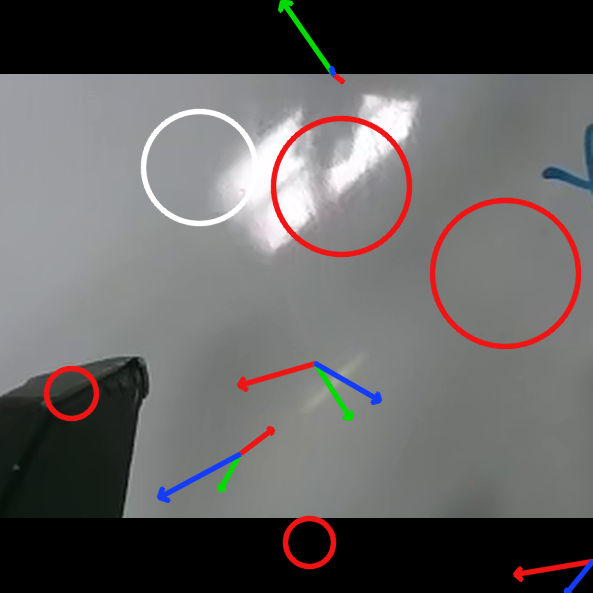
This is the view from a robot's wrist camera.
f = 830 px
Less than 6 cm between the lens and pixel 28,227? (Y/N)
N

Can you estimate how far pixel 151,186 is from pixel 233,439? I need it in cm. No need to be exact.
~5 cm

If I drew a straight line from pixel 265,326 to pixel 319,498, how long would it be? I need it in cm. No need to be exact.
~3 cm

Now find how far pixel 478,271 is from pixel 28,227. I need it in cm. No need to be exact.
~8 cm

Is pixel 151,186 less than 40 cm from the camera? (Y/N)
Y

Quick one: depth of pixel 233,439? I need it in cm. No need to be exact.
~15 cm

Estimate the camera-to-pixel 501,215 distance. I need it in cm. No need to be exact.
~17 cm

